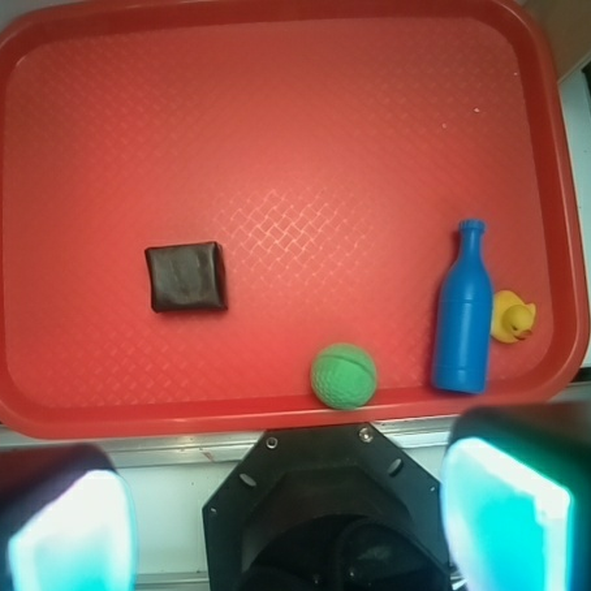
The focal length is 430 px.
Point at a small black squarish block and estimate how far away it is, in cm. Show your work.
Position in the image: (184, 276)
Endpoints: (150, 282), (224, 275)
Size in the image = √((224 − 150)² + (282 − 275)²) = 74 px
Actual size ≈ 4.7 cm
Depth = focal length × actual size / size in the image = 430 × 4.7 / 74 = 27.3 cm
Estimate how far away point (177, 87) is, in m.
0.30
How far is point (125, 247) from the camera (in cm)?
29.2
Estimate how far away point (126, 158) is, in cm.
29.5
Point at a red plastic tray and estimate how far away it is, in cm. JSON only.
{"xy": [261, 77], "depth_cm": 30.0}
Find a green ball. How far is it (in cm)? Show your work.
Position in the image: (345, 375)
Endpoints: (310, 376), (376, 376)
Size in the image = 376 − 310 = 66 px
Actual size ≈ 4.0 cm
Depth = focal length × actual size / size in the image = 430 × 4.0 / 66 = 26.1 cm
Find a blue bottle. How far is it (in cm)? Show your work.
Position in the image: (465, 313)
Endpoints: (457, 393), (475, 219)
Size in the image = √((475 − 457)² + (393 − 219)²) = 175 px
Actual size ≈ 11.1 cm
Depth = focal length × actual size / size in the image = 430 × 11.1 / 175 = 27.3 cm
